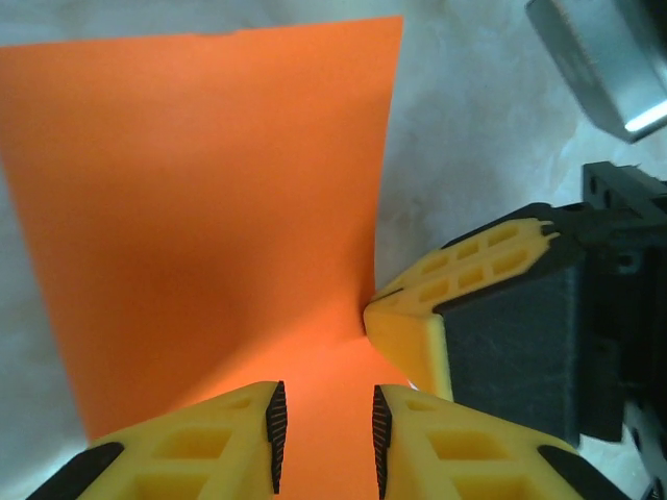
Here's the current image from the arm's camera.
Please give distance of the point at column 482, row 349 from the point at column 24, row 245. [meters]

0.114 m

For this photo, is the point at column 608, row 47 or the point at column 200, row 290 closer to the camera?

the point at column 608, row 47

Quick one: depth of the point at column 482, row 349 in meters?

0.109 m

